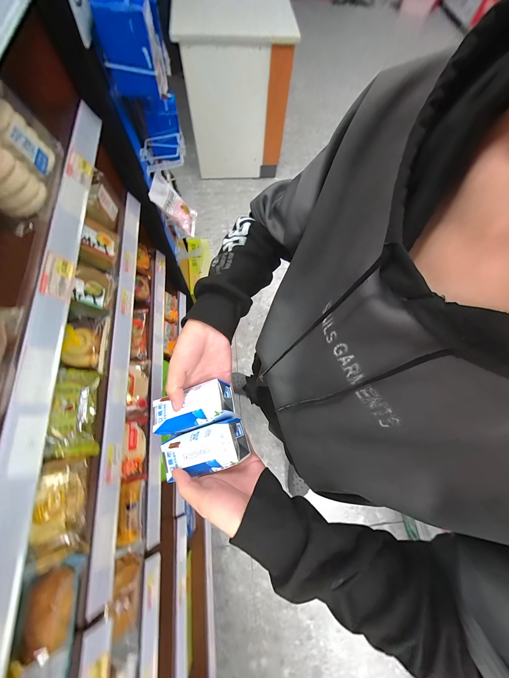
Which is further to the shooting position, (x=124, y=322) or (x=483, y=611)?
(x=124, y=322)

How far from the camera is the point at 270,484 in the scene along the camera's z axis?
27.3cm

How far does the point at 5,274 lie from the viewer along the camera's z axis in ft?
1.57

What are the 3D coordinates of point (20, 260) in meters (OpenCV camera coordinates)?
(-0.463, -0.156, 0.473)

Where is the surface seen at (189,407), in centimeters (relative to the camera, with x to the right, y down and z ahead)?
(-8.1, 8.5, 29.9)

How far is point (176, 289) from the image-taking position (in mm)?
1127

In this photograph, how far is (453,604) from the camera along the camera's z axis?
0.707 feet

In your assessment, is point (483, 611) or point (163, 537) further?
point (163, 537)

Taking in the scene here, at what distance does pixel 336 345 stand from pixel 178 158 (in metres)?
0.66

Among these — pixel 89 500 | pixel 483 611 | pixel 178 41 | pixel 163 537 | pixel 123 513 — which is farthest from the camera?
pixel 178 41

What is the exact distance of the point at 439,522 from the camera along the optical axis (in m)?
0.20

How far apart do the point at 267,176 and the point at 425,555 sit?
8.957ft

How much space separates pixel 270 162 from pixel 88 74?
7.578 feet

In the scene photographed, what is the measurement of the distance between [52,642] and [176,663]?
753mm

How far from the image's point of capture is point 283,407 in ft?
1.22

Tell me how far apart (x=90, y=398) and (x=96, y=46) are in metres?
0.58

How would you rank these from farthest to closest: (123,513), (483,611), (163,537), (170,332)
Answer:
(170,332) > (163,537) > (123,513) > (483,611)

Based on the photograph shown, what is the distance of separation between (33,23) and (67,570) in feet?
2.42

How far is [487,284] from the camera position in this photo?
0.17m

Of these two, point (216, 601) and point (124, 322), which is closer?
point (124, 322)

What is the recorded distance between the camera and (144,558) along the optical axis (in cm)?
55.5

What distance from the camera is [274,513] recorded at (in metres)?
0.24

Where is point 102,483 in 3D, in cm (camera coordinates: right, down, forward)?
(-27.2, 25.7, 42.6)
